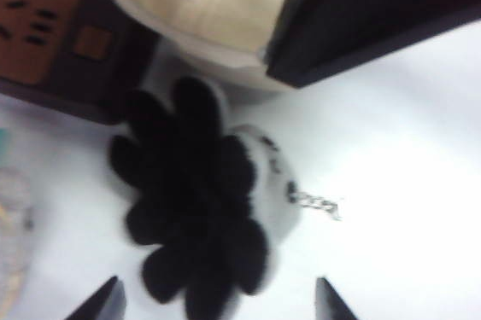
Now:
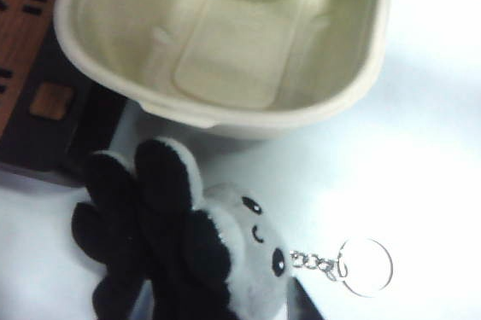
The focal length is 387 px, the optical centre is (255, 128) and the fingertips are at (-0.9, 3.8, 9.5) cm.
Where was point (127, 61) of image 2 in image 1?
[160, 12]
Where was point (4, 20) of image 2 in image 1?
out of view
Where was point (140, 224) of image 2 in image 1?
[173, 150]
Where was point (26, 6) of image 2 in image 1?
out of view
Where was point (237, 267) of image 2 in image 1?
[261, 182]
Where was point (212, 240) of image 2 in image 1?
[239, 156]
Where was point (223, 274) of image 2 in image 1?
[249, 187]
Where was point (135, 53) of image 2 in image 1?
[166, 5]
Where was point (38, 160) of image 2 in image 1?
[81, 95]
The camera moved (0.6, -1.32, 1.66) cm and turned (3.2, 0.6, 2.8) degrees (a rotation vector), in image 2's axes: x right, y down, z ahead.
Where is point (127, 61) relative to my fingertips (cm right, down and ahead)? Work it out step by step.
Match in image 1: (160, 12)
Lens distortion: small
With the camera's turn undone = (160, 12) rotated by (-3.2, -0.6, -2.8) degrees = (152, 40)
Parallax in x = 152 - 127 = 25 px
Pixels from centre = 152 - 255 = -103 px
Depth = (focal length * move right - pixels from centre * move ahead) / parallax = (387 * 0.6 - (-103) * 1.66) / 25 = (232.2 - (-170.98)) / 25 = 403.18 / 25 = 16.1 cm
Right of the camera = (x - centre x) * depth / focal length = (127 - 255) * 16.1 / 387 = -5.3 cm
Down from the camera = (y - centre y) * depth / focal length = (61 - 128) * 16.1 / 387 = -2.8 cm
From the fingertips = (right, down, depth) - fingertips = (-5.3, -2.8, 16.1) - (-0.9, 3.8, 9.5) = (-4.4, -6.6, 6.6) cm
Is that point where the fingertips would close? no
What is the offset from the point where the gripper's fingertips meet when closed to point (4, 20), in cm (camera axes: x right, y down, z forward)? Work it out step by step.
Match in image 1: out of view, so can't triangulate
Depth by eye ≈ 15.9 cm
Right of the camera = (x - centre x) * depth / focal length = (4 - 255) * 15.9 / 387 = -10.3 cm
Down from the camera = (y - centre y) * depth / focal length = (20 - 128) * 15.9 / 387 = -4.4 cm
From the fingertips = (right, down, depth) - fingertips = (-10.3, -4.4, 15.9) - (-0.9, 3.8, 9.5) = (-9.4, -8.2, 6.4) cm
Is that point where the fingertips would close? no
